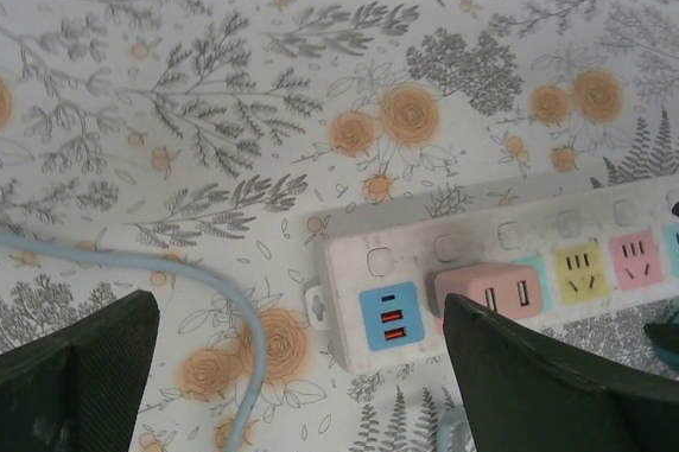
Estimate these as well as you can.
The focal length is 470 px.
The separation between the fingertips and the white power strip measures 23.3 centimeters.
